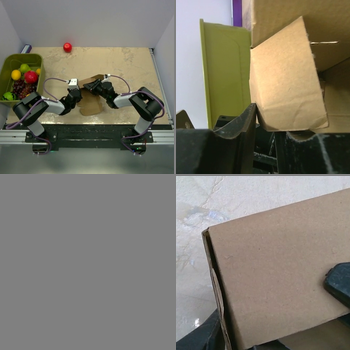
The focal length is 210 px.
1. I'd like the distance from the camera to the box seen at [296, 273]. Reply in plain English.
Along the camera's viewing axis, the box seen at [296, 273] is 3.6 inches out.
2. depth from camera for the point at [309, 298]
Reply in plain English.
The camera is separated from the point at [309, 298] by 3.4 inches.
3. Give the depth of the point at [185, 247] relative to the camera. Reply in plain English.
Measured from the camera, the point at [185, 247] is 7.5 inches away.
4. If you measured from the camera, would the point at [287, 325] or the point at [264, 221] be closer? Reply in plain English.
Checking the point at [287, 325] against the point at [264, 221], the one with less depth is the point at [287, 325].
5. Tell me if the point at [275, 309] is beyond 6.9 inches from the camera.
No
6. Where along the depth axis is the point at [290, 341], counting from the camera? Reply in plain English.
The distance between the camera and the point at [290, 341] comes out to 7.0 inches.
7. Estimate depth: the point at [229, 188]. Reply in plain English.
From the viewpoint of this photo, the point at [229, 188] is 9.3 inches away.
